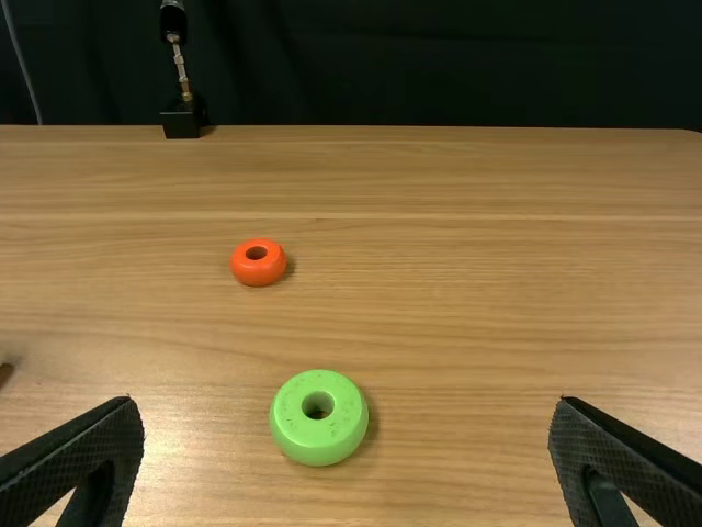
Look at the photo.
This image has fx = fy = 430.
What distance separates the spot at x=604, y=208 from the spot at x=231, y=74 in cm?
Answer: 56.1 centimetres
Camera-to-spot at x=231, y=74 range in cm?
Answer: 67.1 centimetres
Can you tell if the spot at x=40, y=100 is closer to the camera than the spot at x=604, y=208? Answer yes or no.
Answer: no
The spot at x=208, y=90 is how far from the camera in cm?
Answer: 68.9 centimetres
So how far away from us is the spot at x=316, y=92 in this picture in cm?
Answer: 67.5 centimetres
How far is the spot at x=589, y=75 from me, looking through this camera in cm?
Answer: 62.1 centimetres
